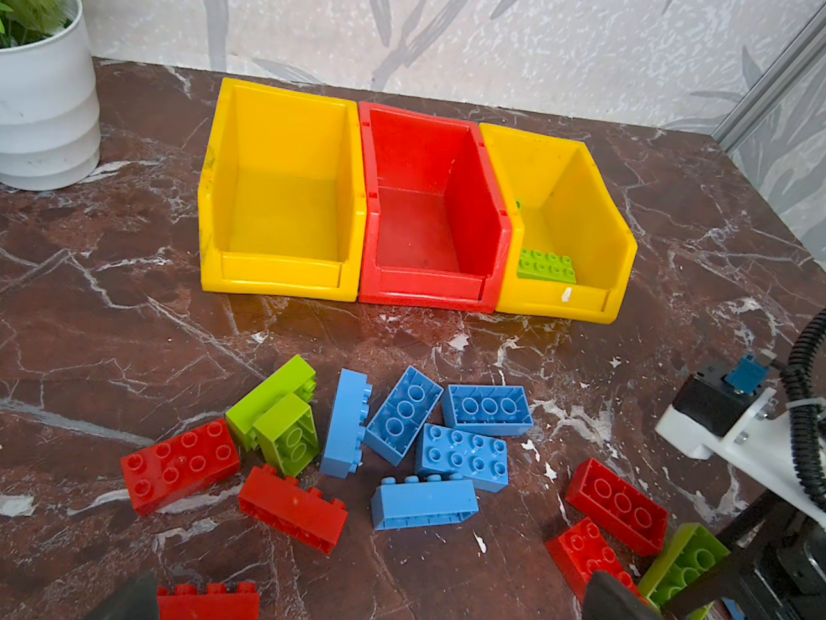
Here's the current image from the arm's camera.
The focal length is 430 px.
Which edge of the image, left or right, should be trimmed inward to remove the lime green brick located at (693, 553) while keeping the green lego located at (291, 379)?
Answer:
right
From the camera's view, to catch the lime green brick located at (693, 553) before it topples sideways into the green lego located at (291, 379), put the support on its right or left side?
Answer:
left
To find the yellow container located at (283, 184) in a copy of this photo rotated 180 degrees, should you look on the left or right?
Answer:
right
